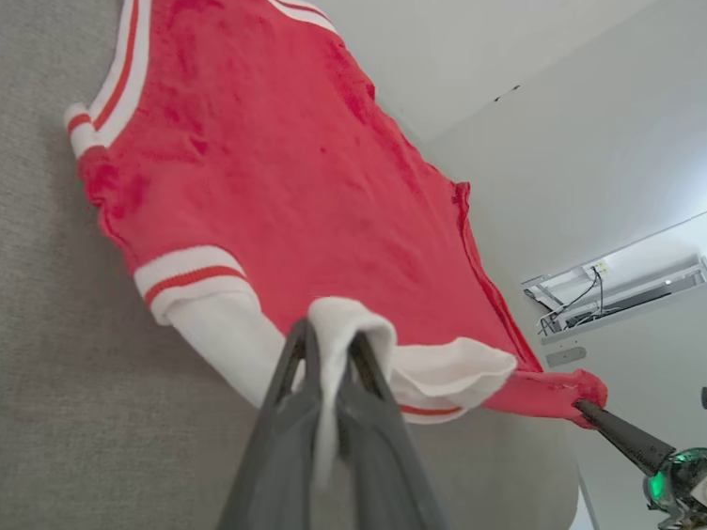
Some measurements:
Determine whether pixel [524, 15] or pixel [108, 419] is closer to the camera.
=> pixel [108, 419]
From this vantage point, how far off is pixel [91, 338] in m? Round it. Digits only.
=> 0.16
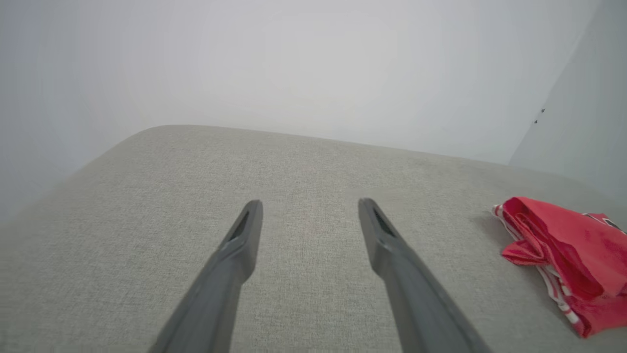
Determine whether pixel [185, 110] or pixel [509, 247] is closer to the camera.
=> pixel [509, 247]
From this vantage point, how far off is pixel [325, 271] in m? Round it. Digits only.
=> 0.24
